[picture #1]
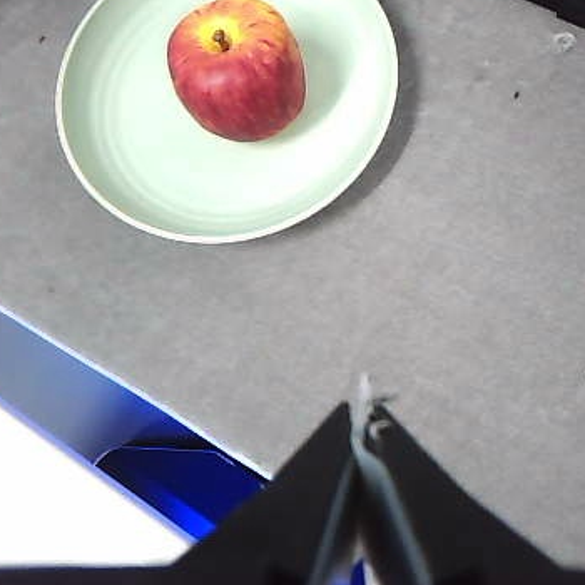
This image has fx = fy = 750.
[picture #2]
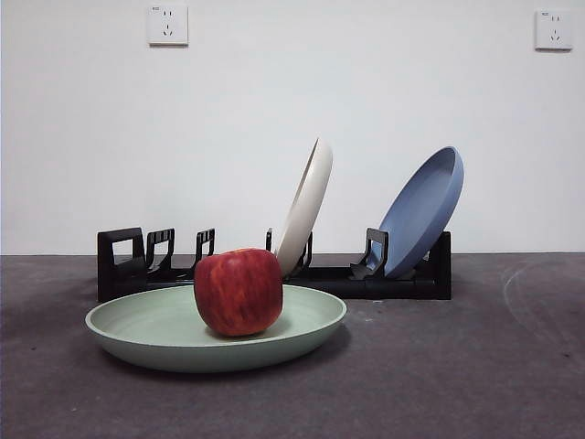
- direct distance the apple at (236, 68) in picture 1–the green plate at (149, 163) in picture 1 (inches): 4
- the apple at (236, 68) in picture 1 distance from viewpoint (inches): 15
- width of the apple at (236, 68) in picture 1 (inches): 3
